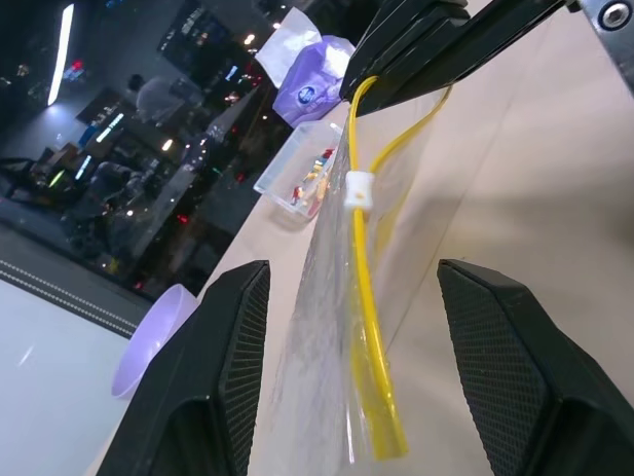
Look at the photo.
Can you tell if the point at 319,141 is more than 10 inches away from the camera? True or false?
True.
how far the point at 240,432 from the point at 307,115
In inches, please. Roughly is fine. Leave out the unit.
23
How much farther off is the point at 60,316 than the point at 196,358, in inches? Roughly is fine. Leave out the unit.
23
